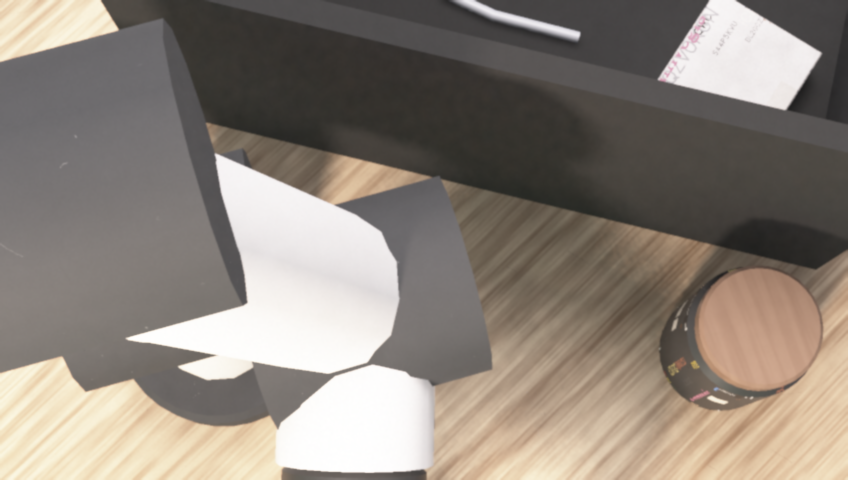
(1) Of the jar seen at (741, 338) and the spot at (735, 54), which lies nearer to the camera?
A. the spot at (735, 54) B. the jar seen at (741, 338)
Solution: B
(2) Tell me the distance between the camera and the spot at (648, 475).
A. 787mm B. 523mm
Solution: A
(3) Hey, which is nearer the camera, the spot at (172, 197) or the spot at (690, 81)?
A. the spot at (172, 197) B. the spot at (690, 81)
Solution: A
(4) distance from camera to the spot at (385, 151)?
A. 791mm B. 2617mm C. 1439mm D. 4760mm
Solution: A
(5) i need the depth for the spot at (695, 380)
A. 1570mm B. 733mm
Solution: B
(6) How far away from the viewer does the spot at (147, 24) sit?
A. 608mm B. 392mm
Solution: B
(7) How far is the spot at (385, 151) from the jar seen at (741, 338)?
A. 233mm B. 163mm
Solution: A
